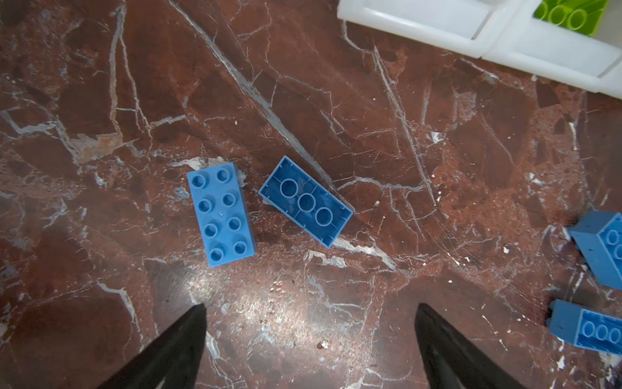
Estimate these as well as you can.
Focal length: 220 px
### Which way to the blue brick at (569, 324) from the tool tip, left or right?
Right!

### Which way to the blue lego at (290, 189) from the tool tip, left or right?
Left!

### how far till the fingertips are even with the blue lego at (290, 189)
Approx. 83 mm.

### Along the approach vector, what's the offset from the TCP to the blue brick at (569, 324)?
I'd say 63 mm.

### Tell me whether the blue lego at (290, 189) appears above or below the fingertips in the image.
In the image, the blue lego at (290, 189) is above the fingertips.

